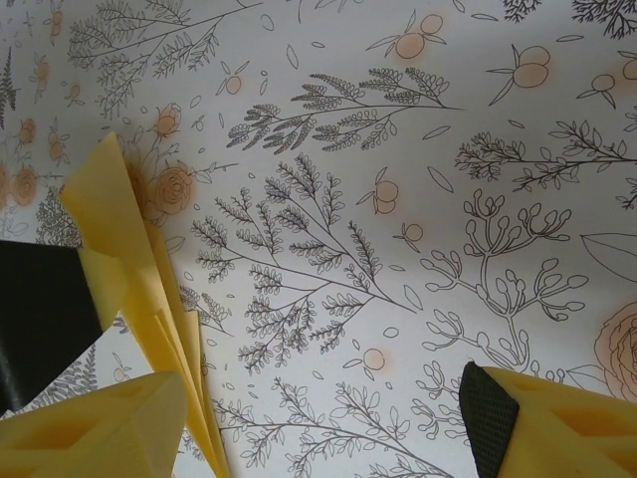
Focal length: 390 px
How far is it from the plane at (134, 249) over to the spot at pixel (233, 246)? Answer in a sentence.
Answer:
I get 0.064 meters.
Which one's nearer, the spot at pixel (233, 246) or the spot at pixel (345, 231)? Answer in a sentence.
Answer:
The spot at pixel (345, 231) is in front.
Work out how far the plane at (134, 249) is from the camera's viewpoint. Tell me briefly.
Answer:
Roughly 0.215 meters from the viewpoint.
For this image, determine the depth of the spot at pixel (149, 426). Tell me briefly.
Answer:
Around 0.075 meters.
How far is the spot at pixel (89, 142) from where the picture was taken? Tell me briefly.
Answer:
Somewhere near 0.247 meters.
Tell me the distance between the spot at pixel (205, 32) and the spot at pixel (89, 142). Answer in a sentence.
Answer:
I get 0.108 meters.
depth of the spot at pixel (101, 66)
Tell me briefly.
Answer:
Looks like 0.244 meters.
